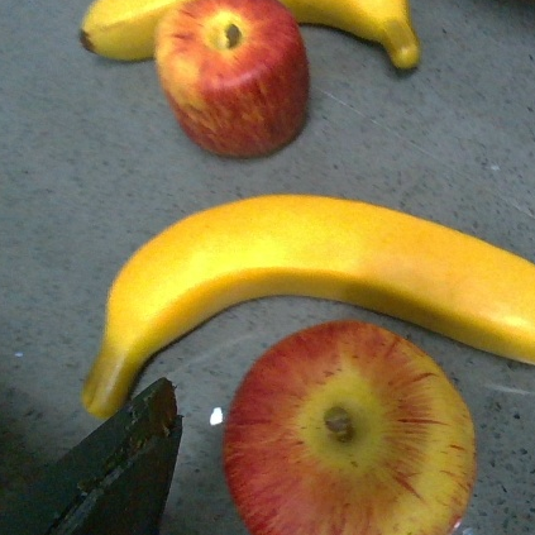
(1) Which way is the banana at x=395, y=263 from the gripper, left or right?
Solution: right
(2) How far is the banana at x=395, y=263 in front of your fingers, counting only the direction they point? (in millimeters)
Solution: 80
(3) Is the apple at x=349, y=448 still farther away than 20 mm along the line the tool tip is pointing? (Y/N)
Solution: N
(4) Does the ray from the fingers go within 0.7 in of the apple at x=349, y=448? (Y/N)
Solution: N
